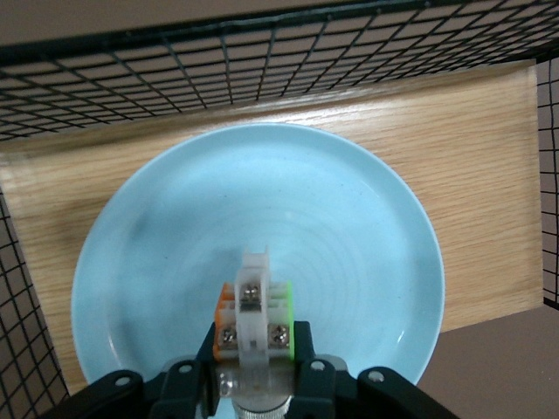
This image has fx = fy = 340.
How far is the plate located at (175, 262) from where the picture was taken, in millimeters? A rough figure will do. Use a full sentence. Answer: Measured from the camera, the plate located at (175, 262) is 175 mm away.
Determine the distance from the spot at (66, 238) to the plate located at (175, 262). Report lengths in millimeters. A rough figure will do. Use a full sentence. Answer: The distance separating the spot at (66, 238) and the plate located at (175, 262) is roughly 54 mm.
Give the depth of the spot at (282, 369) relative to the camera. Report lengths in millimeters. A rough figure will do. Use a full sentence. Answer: The depth at the spot at (282, 369) is 127 mm.
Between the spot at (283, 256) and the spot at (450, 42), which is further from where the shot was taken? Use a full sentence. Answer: Ranking the spot at (450, 42) and the spot at (283, 256) by depth, the farther comes out as the spot at (283, 256).
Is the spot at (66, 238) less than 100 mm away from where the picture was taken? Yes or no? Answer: No
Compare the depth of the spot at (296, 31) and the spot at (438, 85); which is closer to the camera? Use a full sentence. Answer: In this photo, of the spot at (296, 31) and the spot at (438, 85), the one closer to the camera is the spot at (296, 31).
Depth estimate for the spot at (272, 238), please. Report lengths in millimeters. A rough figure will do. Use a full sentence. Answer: The depth of the spot at (272, 238) is 180 mm.
